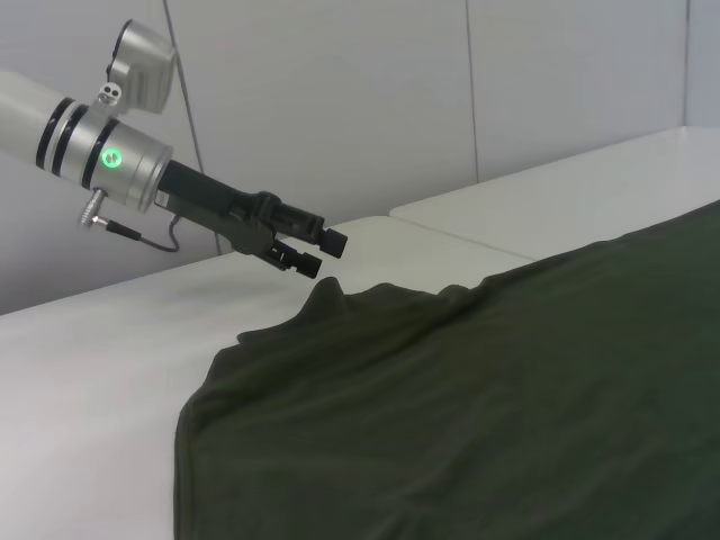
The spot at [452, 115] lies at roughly 94.5 centimetres from the camera.
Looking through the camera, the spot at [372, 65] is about 87.2 centimetres away.
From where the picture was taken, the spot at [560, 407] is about 41.8 centimetres away.
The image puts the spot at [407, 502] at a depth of 35.1 centimetres.
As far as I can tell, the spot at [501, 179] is 96.6 centimetres from the camera.
